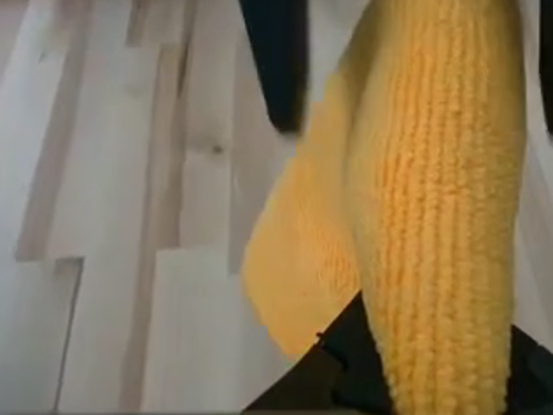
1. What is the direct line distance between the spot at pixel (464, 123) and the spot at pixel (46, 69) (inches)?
17.2 in
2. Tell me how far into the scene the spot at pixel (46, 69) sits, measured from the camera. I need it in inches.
18.0 in
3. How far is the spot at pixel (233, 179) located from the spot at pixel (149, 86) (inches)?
4.4 in
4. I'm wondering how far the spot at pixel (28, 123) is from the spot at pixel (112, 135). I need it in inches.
2.5 in
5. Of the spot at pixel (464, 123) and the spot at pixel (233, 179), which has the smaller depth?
the spot at pixel (464, 123)
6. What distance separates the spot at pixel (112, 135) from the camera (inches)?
16.2 in
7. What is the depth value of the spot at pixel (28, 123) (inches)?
16.8 in
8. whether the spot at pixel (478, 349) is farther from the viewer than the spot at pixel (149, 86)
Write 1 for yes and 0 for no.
0
